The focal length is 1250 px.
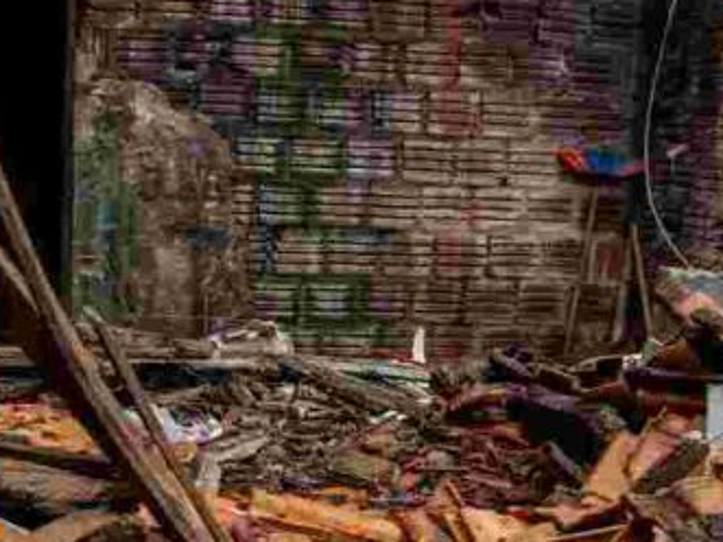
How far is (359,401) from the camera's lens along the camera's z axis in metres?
8.40

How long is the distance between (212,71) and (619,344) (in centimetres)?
403

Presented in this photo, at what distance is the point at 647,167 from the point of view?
408 inches

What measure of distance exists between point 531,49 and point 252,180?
8.21 ft

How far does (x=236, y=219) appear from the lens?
397 inches

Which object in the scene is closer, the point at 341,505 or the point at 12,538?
the point at 12,538

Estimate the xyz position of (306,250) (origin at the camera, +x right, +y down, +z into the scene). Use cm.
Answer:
(-44, -16, 1019)

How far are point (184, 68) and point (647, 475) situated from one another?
17.1 feet

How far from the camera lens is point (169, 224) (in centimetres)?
1001

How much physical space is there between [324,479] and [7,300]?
3.28m

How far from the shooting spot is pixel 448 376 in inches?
358

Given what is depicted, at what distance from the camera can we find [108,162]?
32.5ft

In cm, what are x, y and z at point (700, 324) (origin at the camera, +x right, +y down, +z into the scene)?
(195, 31, 710)

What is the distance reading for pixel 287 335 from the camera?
10.1 m

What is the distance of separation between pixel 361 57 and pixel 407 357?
242 cm

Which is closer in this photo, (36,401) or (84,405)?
(84,405)

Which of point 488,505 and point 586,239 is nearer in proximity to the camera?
point 488,505

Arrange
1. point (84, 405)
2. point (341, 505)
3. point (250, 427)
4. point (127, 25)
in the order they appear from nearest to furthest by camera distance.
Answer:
1. point (84, 405)
2. point (341, 505)
3. point (250, 427)
4. point (127, 25)

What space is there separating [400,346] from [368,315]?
0.37m

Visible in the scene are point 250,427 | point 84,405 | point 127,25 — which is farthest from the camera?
point 127,25

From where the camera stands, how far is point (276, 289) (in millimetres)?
10196

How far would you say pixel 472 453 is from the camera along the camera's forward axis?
24.6 feet

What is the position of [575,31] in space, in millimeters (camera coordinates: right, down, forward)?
(1756, -1955, 10266)
